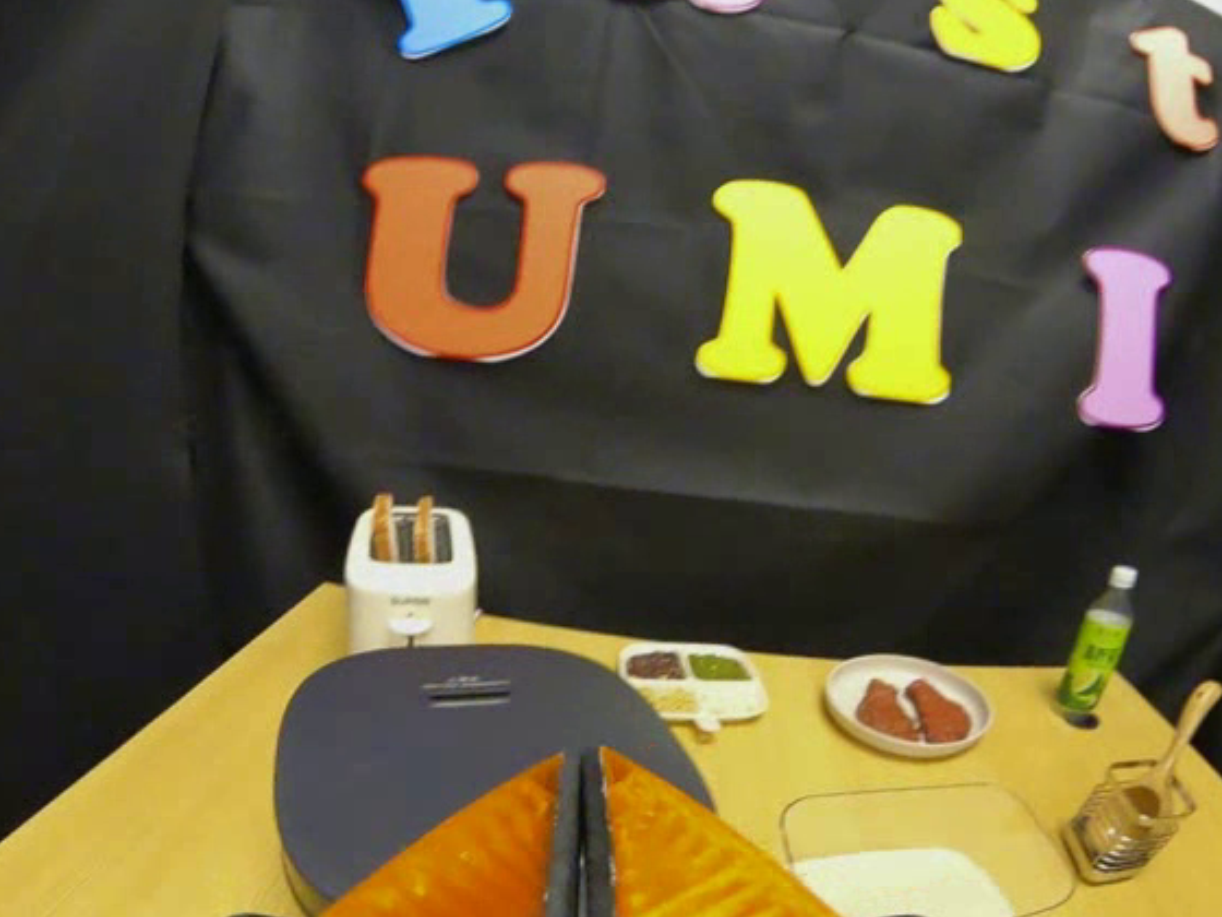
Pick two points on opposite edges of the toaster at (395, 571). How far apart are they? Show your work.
Real size ~ 11.2 cm
Edges: (345, 575), (476, 566)
Apparent size = sqrt((476 - 345)**2 + (575 - 566)**2) = 131 px
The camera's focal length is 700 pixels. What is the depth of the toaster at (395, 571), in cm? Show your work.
Depth = focal length * real size / apparent size = 700 * 11.2 / 131 = 59.8 cm
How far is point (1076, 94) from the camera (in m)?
0.67
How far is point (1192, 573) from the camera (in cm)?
80.6
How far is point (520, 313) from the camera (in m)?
0.80
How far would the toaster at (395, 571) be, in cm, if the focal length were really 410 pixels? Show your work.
Depth = focal length * real size / apparent size = 410 * 11.2 / 131 = 35.1 cm
